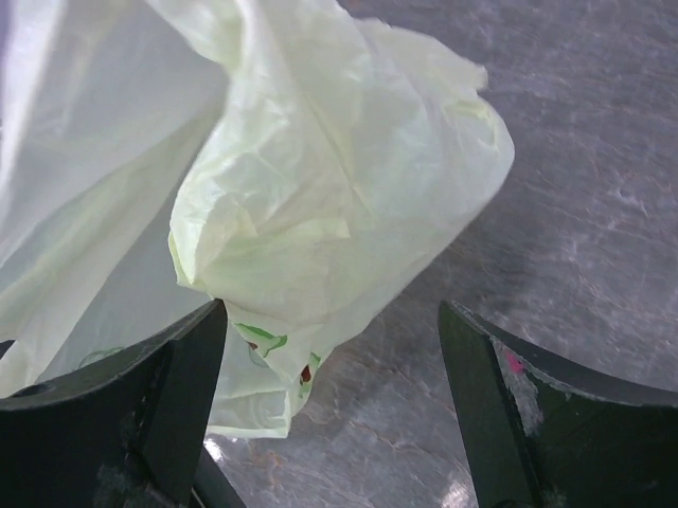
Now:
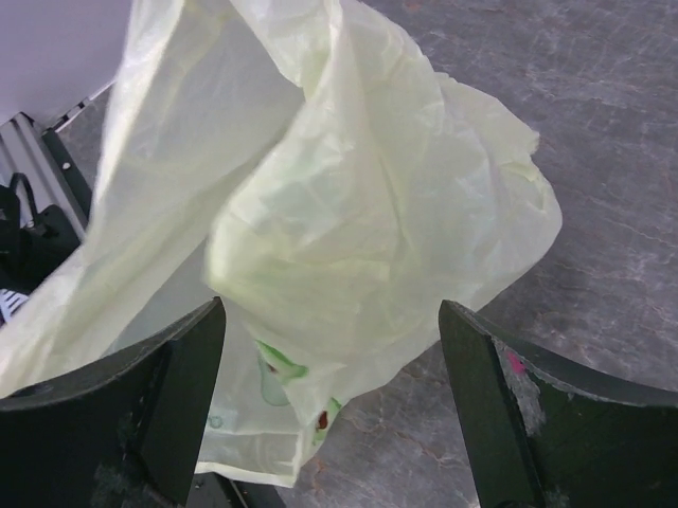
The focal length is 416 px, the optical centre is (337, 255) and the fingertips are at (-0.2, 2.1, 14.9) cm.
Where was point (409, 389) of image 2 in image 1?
[362, 379]
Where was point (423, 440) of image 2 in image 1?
[377, 428]
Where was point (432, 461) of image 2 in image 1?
[387, 448]
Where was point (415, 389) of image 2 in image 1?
[369, 379]
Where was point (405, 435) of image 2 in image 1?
[360, 424]
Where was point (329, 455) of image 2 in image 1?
[286, 450]
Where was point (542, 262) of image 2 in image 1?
[485, 248]
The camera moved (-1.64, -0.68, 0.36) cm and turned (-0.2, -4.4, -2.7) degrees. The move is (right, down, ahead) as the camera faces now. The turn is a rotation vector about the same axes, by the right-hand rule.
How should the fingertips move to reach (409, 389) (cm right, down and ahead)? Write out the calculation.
In image 1: (362, 379)
Lens distortion: small
With the camera's turn undone = (362, 379) rotated by (0.2, 4.4, 2.7) degrees = (388, 380)
Shift in x = 388 - 409 = -21 px
Pixels from centre = 388 - 337 = 51 px
Depth = (focal length × move right - pixels from centre × move ahead) / shift = (416 × (-1.64) - 51 × 0.36) / (-21) = (-682.24 - 18.36) / (-21) = -700.6 / (-21) = 33.4 cm
Right of the camera ≈ 5.8 cm
Down from the camera ≈ 10.9 cm
From the fingertips = (right, down, depth) - fingertips = (5.8, 10.9, 33.4) - (-0.2, 2.1, 14.9) = (6.0, 8.8, 18.5) cm
Between the fingers? no
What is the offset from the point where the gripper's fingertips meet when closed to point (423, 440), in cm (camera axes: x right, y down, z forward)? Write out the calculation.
In image 1: (377, 428)
Lens distortion: small
With the camera's turn undone = (377, 428) rotated by (0.2, 4.4, 2.7) degrees = (401, 430)
Shift in x = 401 - 423 = -22 px
Pixels from centre = 401 - 337 = 64 px
Depth = (focal length × move right - pixels from centre × move ahead) / shift = (416 × (-1.64) - 64 × 0.36) / (-22) = (-682.24 - 23.04) / (-22) = -705.28 / (-22) = 32.1 cm
Right of the camera ≈ 6.7 cm
Down from the camera ≈ 14.4 cm
From the fingertips = (right, down, depth) - fingertips = (6.7, 14.4, 32.1) - (-0.2, 2.1, 14.9) = (6.9, 12.3, 17.2) cm
Between the fingers? no
